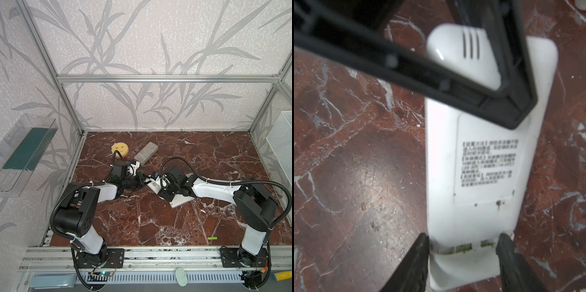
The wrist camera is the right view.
For the TCP to aim directly at the white remote control at (482, 164), the required in-plane correction is 10 mm right and 49 mm up.
Straight-line range from the fingertips to the slit at (463, 248): 5 mm.
The depth of the white remote control at (482, 164) is 72 mm.
